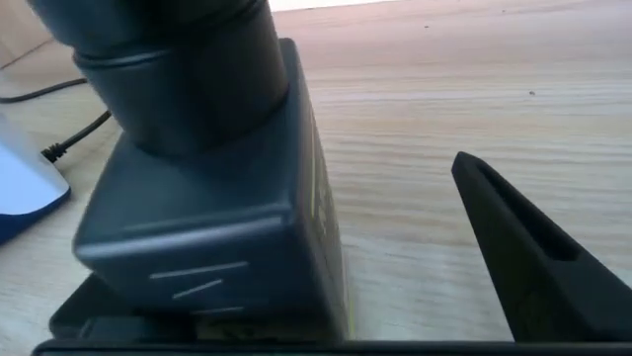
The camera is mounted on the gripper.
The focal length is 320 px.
Which is closer to the camera if you compare the surface at (25, 243) and the bottle seen at (218, 198)? Use a full sentence.
In the comparison between the surface at (25, 243) and the bottle seen at (218, 198), the closer to the camera is the bottle seen at (218, 198).

Distance, the surface at (25, 243) to the surface at (595, 111)? Use a full sentence.
The 3D distance between the surface at (25, 243) and the surface at (595, 111) comes to 0.347 metres.

Estimate depth: the surface at (230, 311). Use a full sentence.
Looking through the camera, the surface at (230, 311) is about 0.062 metres away.

The surface at (79, 310) is how far from the camera? Use a full sentence.
Seen from the camera, the surface at (79, 310) lies at a depth of 0.064 metres.

If you stretched a string from the bottle seen at (218, 198) straight to the surface at (65, 200), how long would it be? Use a full sentence.
From the bottle seen at (218, 198) to the surface at (65, 200) it is 0.227 metres.

Which of these is closer to the viewer: the surface at (73, 329) or the surface at (65, 200)? Use a full sentence.
Comparing the surface at (73, 329) and the surface at (65, 200), the smaller distance from the camera belongs to the surface at (73, 329).

